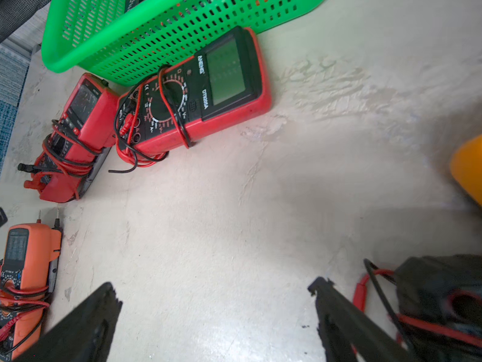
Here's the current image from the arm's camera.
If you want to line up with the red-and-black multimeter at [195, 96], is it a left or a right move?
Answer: From the hand's current position, the red-and-black multimeter at [195, 96] is to the left.
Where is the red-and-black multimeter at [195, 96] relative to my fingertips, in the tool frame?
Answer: The fingertips will meet the red-and-black multimeter at [195, 96] after a gripper-frame move of 2.2 cm to the left, 6.4 cm up and 16.4 cm forward.
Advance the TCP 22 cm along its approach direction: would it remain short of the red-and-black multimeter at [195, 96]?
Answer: No.
